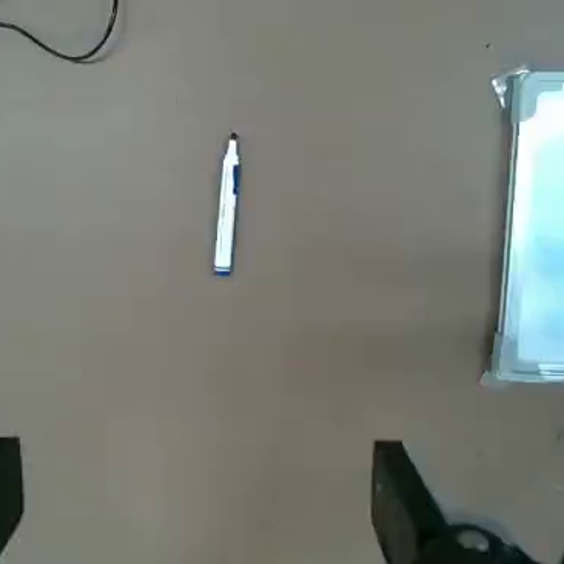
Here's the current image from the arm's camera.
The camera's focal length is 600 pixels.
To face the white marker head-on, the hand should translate 0 mm to the right and 85 mm up.
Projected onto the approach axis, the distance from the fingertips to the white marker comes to 434 mm.
